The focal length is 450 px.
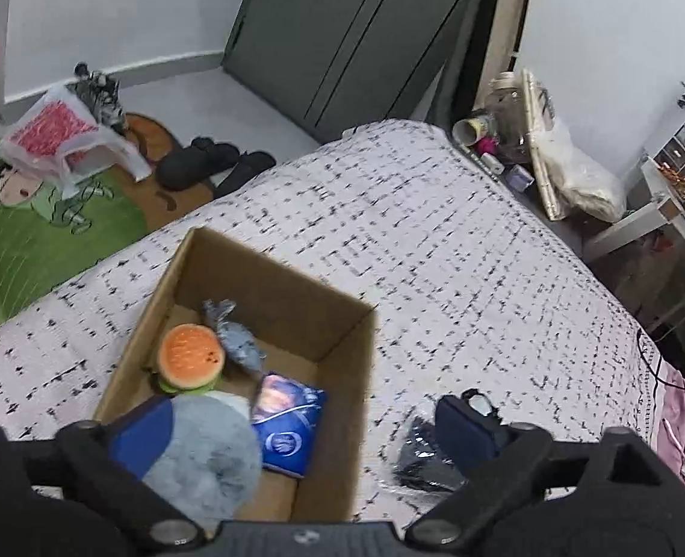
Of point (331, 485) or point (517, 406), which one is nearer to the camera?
point (331, 485)

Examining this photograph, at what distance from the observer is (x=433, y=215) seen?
63.4 cm

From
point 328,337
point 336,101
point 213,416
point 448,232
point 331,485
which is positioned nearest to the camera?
point 213,416

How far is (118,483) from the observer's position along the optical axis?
6.7 cm

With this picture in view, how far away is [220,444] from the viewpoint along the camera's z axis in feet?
0.790

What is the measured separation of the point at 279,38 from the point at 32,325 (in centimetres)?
146.6

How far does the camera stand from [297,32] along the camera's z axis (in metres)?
1.400

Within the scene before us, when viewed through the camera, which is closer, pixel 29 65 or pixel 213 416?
pixel 213 416

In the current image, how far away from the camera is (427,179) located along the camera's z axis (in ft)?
2.274

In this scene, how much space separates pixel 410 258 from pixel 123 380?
1.285ft

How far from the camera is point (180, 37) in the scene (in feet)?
4.342

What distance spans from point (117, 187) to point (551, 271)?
959 millimetres

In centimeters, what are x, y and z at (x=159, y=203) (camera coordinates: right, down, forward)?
(-43.9, -18.4, 101.1)

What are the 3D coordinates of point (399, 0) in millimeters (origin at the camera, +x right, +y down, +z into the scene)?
(189, -847, 1175)

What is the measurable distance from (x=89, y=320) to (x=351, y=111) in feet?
4.260

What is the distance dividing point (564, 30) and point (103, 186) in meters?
1.270

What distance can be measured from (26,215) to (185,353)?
80.9 cm

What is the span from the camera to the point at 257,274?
33.4 centimetres

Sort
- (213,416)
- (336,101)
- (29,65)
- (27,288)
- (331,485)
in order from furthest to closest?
(336,101) → (29,65) → (27,288) → (331,485) → (213,416)

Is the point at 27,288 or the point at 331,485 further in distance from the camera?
the point at 27,288

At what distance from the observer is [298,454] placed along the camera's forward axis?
314 millimetres

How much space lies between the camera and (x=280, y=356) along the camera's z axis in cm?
38.2

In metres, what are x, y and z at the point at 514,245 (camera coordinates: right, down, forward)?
(0.283, -0.055, 0.697)
